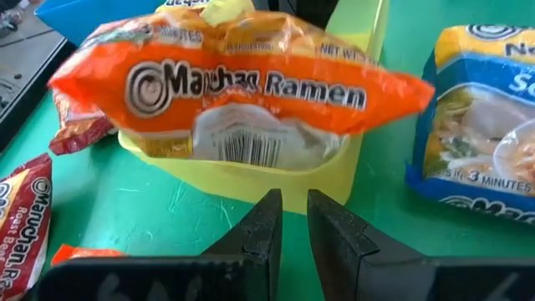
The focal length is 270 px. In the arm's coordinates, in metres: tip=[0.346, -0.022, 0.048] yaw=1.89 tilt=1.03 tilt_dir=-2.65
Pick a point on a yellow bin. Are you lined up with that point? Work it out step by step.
Yellow bin: at (236, 181)
Spot straight below the gripper: (316, 242)
Error right in the image ~ -0.035 m
Error up in the image ~ 0.026 m
Image right, in the arm's axes = (cos(yaw), sin(yaw)) = (cos(1.89), sin(1.89)) = (-0.314, 0.949)
Image up, in the arm's axes = (-sin(yaw), cos(yaw)) = (-0.949, -0.314)
Move = error right * image right + error up * image up = -0.035 * (-0.314, 0.949) + 0.026 * (-0.949, -0.314) = (-0.014, -0.041) m
Goal = tip + move = (0.346, -0.022) + (-0.014, -0.041) = (0.332, -0.063) m
Length of the move = sqrt((-0.014)**2 + (-0.041)**2) = 0.043 m
Lined up (within 0.02 m)? 0.043 >= 0.02, so no
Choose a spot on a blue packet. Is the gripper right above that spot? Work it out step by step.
Blue packet: at (471, 171)
Spot straight below the gripper: (316, 242)
Error right in the image ~ 0.075 m
Error up in the image ~ 0.013 m
Image right, in the arm's axes = (cos(yaw), sin(yaw)) = (cos(1.89), sin(1.89)) = (-0.314, 0.949)
Image up, in the arm's axes = (-sin(yaw), cos(yaw)) = (-0.949, -0.314)
Move = error right * image right + error up * image up = 0.075 * (-0.314, 0.949) + 0.013 * (-0.949, -0.314) = (-0.036, 0.067) m
Goal = tip + move = (0.346, -0.022) + (-0.036, 0.067) = (0.310, 0.045) m
Length of the move = sqrt((-0.036)**2 + 0.067**2) = 0.076 m
Lined up (within 0.02 m)? 0.076 >= 0.02, so no
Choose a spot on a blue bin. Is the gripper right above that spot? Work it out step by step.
Blue bin: at (73, 17)
Spot straight below the gripper: (316, 242)
Error right in the image ~ -0.273 m
Error up in the image ~ 0.302 m
Image right, in the arm's axes = (cos(yaw), sin(yaw)) = (cos(1.89), sin(1.89)) = (-0.314, 0.949)
Image up, in the arm's axes = (-sin(yaw), cos(yaw)) = (-0.949, -0.314)
Move = error right * image right + error up * image up = -0.273 * (-0.314, 0.949) + 0.302 * (-0.949, -0.314) = (-0.201, -0.354) m
Goal = tip + move = (0.346, -0.022) + (-0.201, -0.354) = (0.145, -0.376) m
Length of the move = sqrt((-0.201)**2 + (-0.354)**2) = 0.407 m
Lined up (within 0.02 m)? 0.407 >= 0.02, so no
